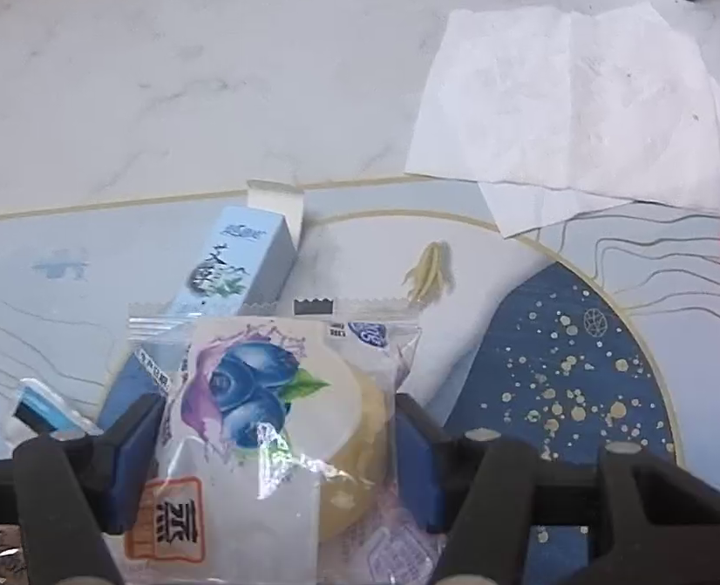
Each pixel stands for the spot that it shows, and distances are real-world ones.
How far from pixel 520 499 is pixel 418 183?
9.78 inches

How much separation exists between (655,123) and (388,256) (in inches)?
6.35

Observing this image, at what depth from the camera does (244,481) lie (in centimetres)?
11.2

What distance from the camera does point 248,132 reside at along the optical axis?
0.353 m

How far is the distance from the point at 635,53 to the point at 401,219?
18.0 cm

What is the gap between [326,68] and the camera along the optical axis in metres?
0.372

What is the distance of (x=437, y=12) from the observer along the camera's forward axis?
387 mm

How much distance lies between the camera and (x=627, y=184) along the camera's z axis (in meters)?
0.294

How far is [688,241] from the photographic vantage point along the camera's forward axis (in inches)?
10.82

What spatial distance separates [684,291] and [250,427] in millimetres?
221

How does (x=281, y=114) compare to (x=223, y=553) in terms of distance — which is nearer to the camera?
(x=223, y=553)

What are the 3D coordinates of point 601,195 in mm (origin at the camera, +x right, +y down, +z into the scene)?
(116, -44, 293)

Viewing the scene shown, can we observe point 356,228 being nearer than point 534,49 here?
Yes

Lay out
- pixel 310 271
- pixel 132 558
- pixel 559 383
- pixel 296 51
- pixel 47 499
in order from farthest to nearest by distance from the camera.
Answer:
pixel 296 51 > pixel 310 271 > pixel 559 383 > pixel 132 558 > pixel 47 499

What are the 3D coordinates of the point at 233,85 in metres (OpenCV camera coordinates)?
(-0.076, -0.126, 0.378)

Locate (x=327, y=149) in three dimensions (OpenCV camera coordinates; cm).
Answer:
(-1.7, -7.5, 33.7)

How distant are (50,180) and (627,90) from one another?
341 millimetres

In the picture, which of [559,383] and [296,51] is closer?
[559,383]

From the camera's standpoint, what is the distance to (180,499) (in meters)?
0.112

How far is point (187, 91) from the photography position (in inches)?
15.08

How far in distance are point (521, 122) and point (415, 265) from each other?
101 millimetres

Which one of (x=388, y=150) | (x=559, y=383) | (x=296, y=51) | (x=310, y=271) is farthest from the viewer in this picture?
(x=296, y=51)

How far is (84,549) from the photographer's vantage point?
6.2 cm
